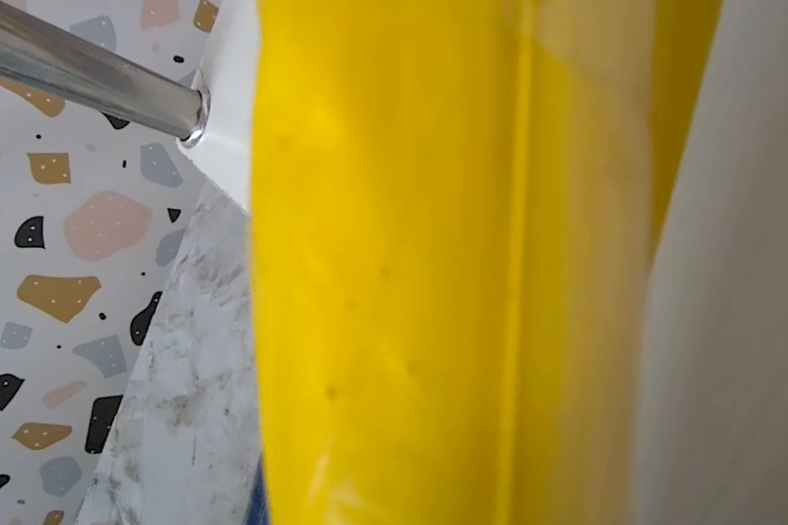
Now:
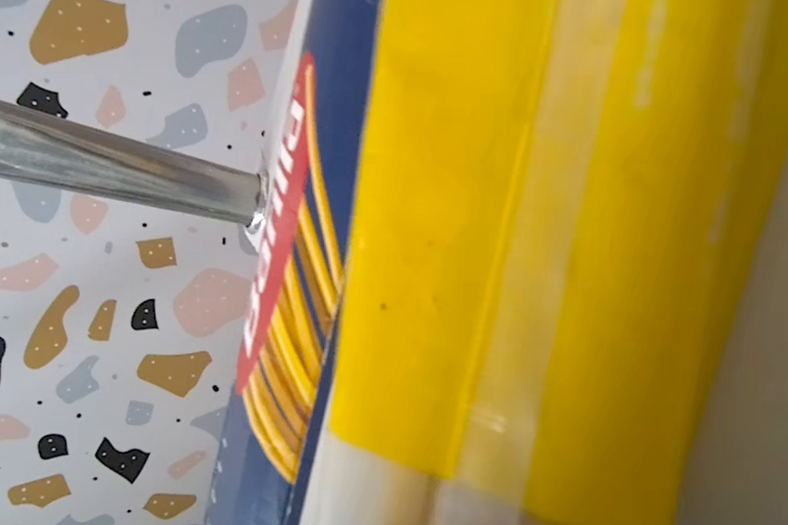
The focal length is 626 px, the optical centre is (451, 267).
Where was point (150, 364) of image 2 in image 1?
[32, 285]
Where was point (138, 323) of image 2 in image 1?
[22, 240]
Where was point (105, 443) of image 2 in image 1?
out of view
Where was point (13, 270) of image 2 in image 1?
out of view
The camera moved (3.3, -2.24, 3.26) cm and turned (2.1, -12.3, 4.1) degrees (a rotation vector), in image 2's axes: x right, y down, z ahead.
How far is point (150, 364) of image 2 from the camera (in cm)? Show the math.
Match in image 1: (32, 285)
Lens distortion: small
With the camera's turn undone = (32, 285) rotated by (-2.1, 12.3, -4.1) degrees = (206, 327)
Parallax in x = 206 − 150 = 56 px
Pixels from centre = 206 − 451 = -245 px
Depth = (focal length × move right − pixels from centre × move ahead) ÷ parallax = (626 × 3.3 − (-245) × 3.26) ÷ 56 = (2065.8 − (-798.7)) ÷ 56 = 2864.5 ÷ 56 = 51.2 cm
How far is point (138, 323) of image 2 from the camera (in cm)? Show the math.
Match in image 1: (22, 240)
Lens distortion: small
With the camera's turn undone = (22, 240) rotated by (-2.1, 12.3, -4.1) degrees = (197, 288)
Parallax in x = 197 − 138 = 59 px
Pixels from centre = 197 − 451 = -254 px
Depth = (focal length × move right − pixels from centre × move ahead) ÷ parallax = (626 × 3.3 − (-254) × 3.26) ÷ 59 = (2065.8 − (-828.04)) ÷ 59 = 2893.84 ÷ 59 = 49.0 cm
